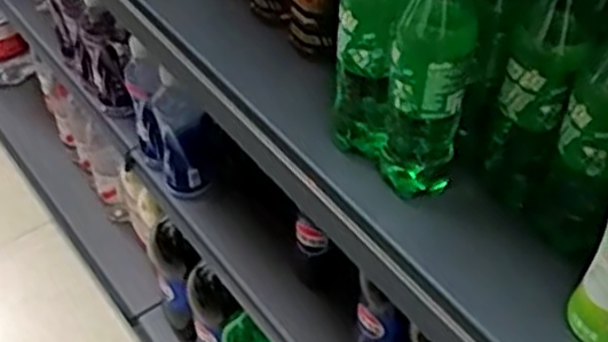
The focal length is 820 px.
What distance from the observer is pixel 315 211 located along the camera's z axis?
0.978 m

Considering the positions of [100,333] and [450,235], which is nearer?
[450,235]

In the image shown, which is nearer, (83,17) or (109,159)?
(83,17)

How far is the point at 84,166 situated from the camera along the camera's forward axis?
174.4 centimetres

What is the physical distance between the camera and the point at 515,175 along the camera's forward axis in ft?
2.268

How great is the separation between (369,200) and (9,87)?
147.7 cm

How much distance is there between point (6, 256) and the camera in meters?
1.826

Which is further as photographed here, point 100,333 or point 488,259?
point 100,333

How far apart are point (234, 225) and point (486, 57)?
619 millimetres

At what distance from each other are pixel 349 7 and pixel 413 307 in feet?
1.077

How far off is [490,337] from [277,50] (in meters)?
0.382

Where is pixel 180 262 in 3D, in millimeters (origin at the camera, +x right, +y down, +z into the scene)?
(-199, 148, 1356)

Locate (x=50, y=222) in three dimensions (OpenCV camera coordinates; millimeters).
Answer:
(-555, 112, 1858)

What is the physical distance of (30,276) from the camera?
1.792 m

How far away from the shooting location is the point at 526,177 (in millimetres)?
692

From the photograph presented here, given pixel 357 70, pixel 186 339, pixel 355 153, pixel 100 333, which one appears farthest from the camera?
pixel 100 333

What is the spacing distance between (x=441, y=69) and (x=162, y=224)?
2.764ft

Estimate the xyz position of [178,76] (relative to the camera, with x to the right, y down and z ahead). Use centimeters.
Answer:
(-15.9, -12.1, 105.0)

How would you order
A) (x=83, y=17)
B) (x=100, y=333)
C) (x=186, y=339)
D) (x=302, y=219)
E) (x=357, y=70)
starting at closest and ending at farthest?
(x=357, y=70) → (x=302, y=219) → (x=83, y=17) → (x=186, y=339) → (x=100, y=333)

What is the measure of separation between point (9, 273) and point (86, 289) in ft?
0.593

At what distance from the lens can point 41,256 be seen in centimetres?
181.1

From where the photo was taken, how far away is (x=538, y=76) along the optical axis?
0.588 m

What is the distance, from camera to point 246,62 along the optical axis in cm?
90.8
